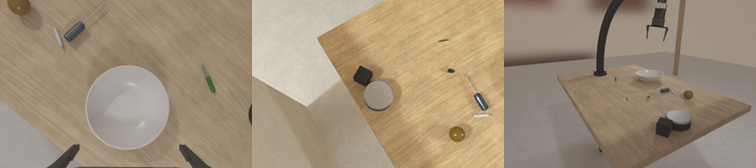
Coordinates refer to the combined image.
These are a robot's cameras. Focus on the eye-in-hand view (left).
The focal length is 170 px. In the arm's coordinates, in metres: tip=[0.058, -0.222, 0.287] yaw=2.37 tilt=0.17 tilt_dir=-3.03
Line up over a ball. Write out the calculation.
Ball: at (18, 4)
Going straight down, the gripper lands at: (117, 115)
Offset right in the image: about -0.198 m
Offset up in the image: about 0.226 m
Image right, in the arm's axes = (cos(yaw), sin(yaw)) = (cos(2.37), sin(2.37)) = (-0.717, 0.697)
Image up, in the arm's axes = (-sin(yaw), cos(yaw)) = (-0.697, -0.717)
Move = offset right * image right + offset up * image up = -0.198 * (-0.717, 0.697) + 0.226 * (-0.697, -0.717) = (-0.016, -0.300) m
Target = tip + move = (0.058, -0.222) + (-0.016, -0.300) = (0.042, -0.522) m
Distance to move = sqrt((-0.016)^2 + (-0.300)^2) = 0.300 m
Lined up to begin with (within 0.02 m)? 0.300 >= 0.02, so no
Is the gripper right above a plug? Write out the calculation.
Plug: at (58, 38)
Going straight down, the gripper lands at: (117, 115)
Offset right in the image: about -0.131 m
Offset up in the image: about 0.172 m
Image right, in the arm's axes = (cos(yaw), sin(yaw)) = (cos(2.37), sin(2.37)) = (-0.717, 0.697)
Image up, in the arm's axes = (-sin(yaw), cos(yaw)) = (-0.697, -0.717)
Move = offset right * image right + offset up * image up = -0.131 * (-0.717, 0.697) + 0.172 * (-0.697, -0.717) = (-0.026, -0.215) m
Target = tip + move = (0.058, -0.222) + (-0.026, -0.215) = (0.032, -0.437) m
Distance to move = sqrt((-0.026)^2 + (-0.215)^2) = 0.217 m
Lined up (within 0.02 m)? 0.217 >= 0.02, so no
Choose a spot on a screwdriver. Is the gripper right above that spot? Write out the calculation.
Screwdriver: at (77, 28)
Going straight down, the gripper lands at: (117, 115)
Offset right in the image: about -0.086 m
Offset up in the image: about 0.189 m
Image right, in the arm's axes = (cos(yaw), sin(yaw)) = (cos(2.37), sin(2.37)) = (-0.717, 0.697)
Image up, in the arm's axes = (-sin(yaw), cos(yaw)) = (-0.697, -0.717)
Move = offset right * image right + offset up * image up = -0.086 * (-0.717, 0.697) + 0.189 * (-0.697, -0.717) = (-0.070, -0.195) m
Target = tip + move = (0.058, -0.222) + (-0.070, -0.195) = (-0.012, -0.417) m
Distance to move = sqrt((-0.070)^2 + (-0.195)^2) = 0.207 m
Lined up (within 0.02 m)? 0.207 >= 0.02, so no
